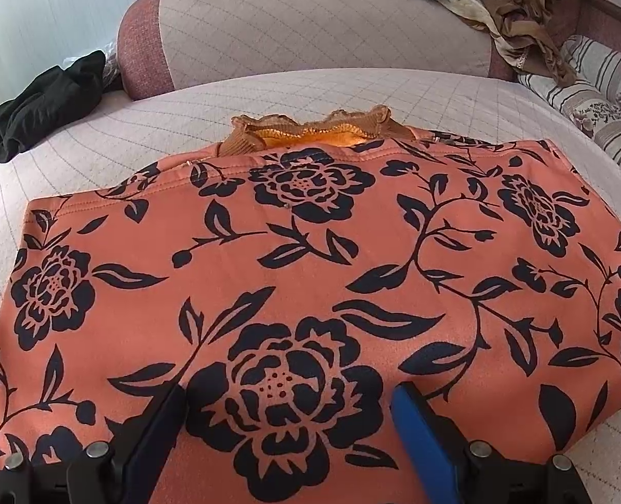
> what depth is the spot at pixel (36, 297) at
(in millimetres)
133 millimetres
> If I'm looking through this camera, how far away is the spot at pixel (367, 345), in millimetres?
117 millimetres
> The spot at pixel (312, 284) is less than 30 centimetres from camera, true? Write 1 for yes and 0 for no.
1
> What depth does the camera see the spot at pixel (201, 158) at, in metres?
0.226 metres
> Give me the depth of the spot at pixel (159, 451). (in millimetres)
69 millimetres
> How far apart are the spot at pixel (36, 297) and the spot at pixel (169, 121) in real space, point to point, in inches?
10.3 inches
